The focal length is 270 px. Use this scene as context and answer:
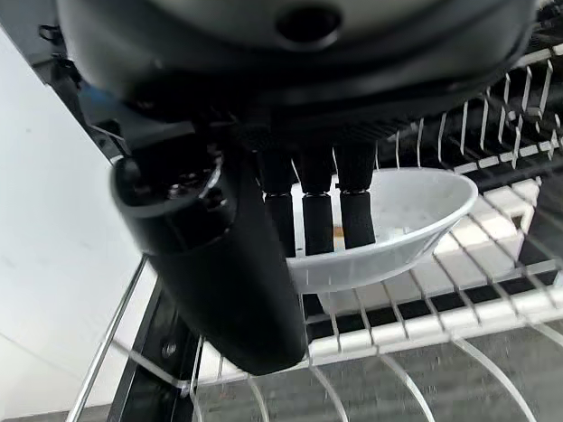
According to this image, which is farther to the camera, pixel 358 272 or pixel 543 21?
pixel 543 21

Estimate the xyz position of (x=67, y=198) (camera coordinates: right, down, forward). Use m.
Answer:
(-0.219, -0.013, 0.276)

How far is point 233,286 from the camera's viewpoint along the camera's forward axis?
0.065m

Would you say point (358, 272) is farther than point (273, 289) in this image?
Yes

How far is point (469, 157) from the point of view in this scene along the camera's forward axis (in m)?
0.269

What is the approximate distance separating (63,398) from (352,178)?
0.710 meters

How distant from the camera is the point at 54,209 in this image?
28.2cm

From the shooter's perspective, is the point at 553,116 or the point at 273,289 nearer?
the point at 273,289

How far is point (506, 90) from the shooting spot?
0.237 meters

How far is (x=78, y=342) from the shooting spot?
16.09 inches

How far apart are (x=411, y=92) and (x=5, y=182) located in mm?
363

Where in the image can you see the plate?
[415, 222]

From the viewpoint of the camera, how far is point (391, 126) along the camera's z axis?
0.218 ft

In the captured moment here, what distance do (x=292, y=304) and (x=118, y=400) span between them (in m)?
0.170

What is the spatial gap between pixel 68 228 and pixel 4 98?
13.4 centimetres

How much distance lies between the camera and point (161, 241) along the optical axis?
0.185 feet

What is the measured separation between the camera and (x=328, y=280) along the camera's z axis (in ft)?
0.370

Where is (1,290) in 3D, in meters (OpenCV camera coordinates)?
(-0.366, 0.104, 0.341)
